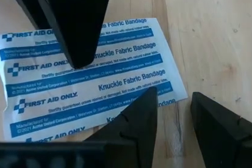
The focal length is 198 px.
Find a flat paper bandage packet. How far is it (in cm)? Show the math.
Pixel: (86, 73)
Edge pixels: (4, 90), (177, 67)
Apparent span = √((177 - 4)² + (90 - 67)²) = 175 px
Physical span ≈ 9.1 cm
Distance = focal length × physical span / apparent span = 198 × 9.1 / 175 = 10.3 cm
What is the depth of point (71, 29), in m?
0.084
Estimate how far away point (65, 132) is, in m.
0.095
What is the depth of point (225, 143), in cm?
6.7
